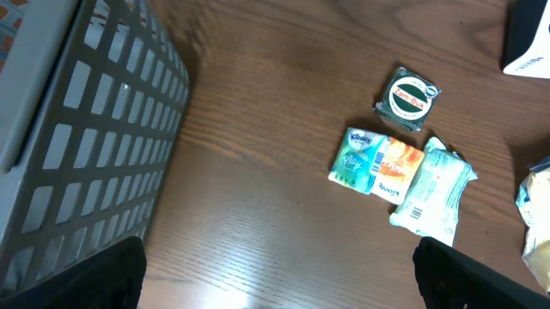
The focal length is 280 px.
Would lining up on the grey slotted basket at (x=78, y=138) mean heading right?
No.
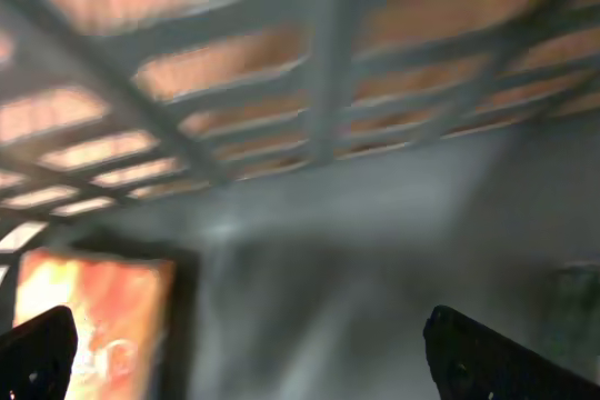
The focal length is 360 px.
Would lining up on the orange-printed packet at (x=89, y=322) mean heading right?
No.
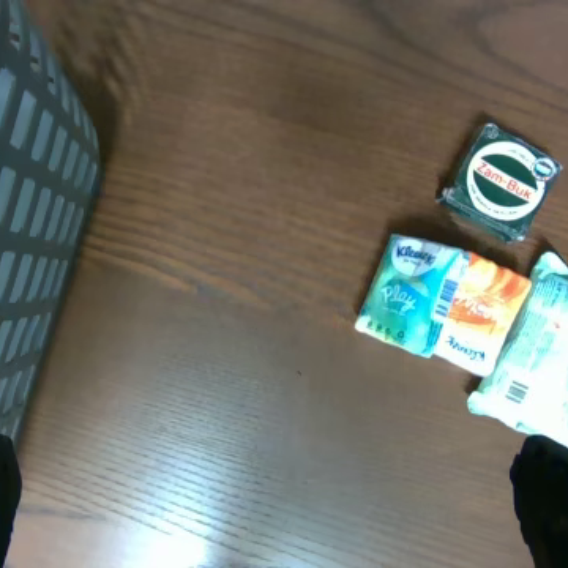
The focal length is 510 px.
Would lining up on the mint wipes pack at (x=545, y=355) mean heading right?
Yes.
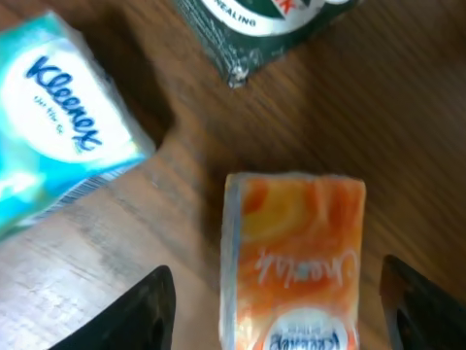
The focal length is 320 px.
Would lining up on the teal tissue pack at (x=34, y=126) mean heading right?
No.
